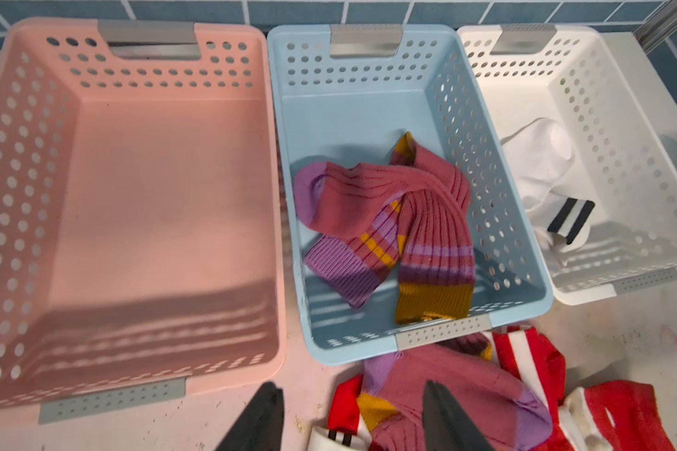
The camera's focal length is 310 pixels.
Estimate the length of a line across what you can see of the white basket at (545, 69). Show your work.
Physical span ~ 29.4 cm
Edge pixels: (545, 25), (642, 288)
Apparent span = sqrt((642 - 545)**2 + (288 - 25)**2) = 280 px
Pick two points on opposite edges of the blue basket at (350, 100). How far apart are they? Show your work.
Physical span ~ 28.7 cm
Edge pixels: (359, 27), (434, 341)
Apparent span = sqrt((434 - 359)**2 + (341 - 27)**2) = 323 px
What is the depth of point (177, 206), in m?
0.317
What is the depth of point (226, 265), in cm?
30.6
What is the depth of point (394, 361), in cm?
25.4
